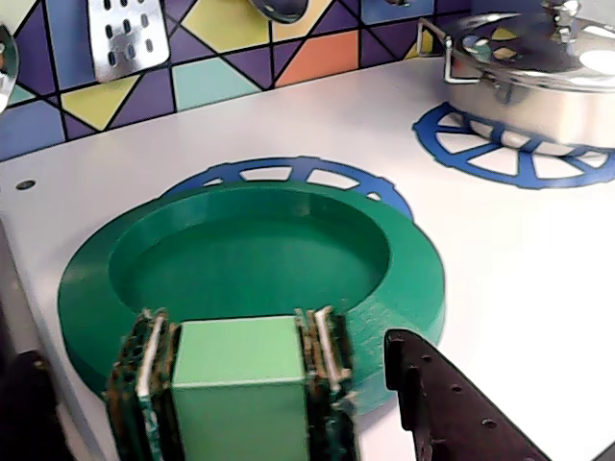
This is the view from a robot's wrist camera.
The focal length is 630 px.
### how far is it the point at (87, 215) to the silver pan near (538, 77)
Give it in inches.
7.3

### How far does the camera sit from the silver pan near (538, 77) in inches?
9.6

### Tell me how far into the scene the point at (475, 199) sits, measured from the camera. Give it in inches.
9.2

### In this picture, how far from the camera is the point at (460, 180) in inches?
9.7

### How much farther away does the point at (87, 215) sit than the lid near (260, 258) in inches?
1.8

